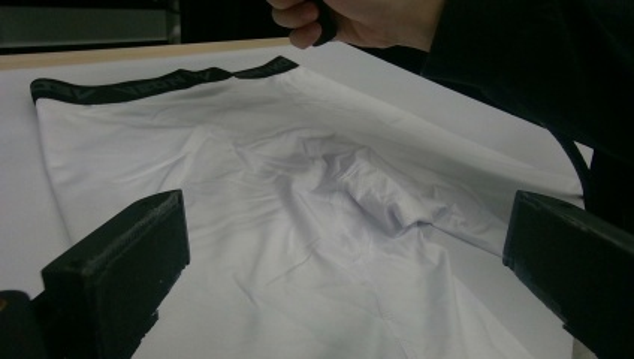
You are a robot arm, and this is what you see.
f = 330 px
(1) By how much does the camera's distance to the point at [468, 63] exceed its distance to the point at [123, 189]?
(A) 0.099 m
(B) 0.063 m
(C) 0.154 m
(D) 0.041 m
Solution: D
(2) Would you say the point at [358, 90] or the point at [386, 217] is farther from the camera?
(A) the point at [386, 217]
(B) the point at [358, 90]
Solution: B
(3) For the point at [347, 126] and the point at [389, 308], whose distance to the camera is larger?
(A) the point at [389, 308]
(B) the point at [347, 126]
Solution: B
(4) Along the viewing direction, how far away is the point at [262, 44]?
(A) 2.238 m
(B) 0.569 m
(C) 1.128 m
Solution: B
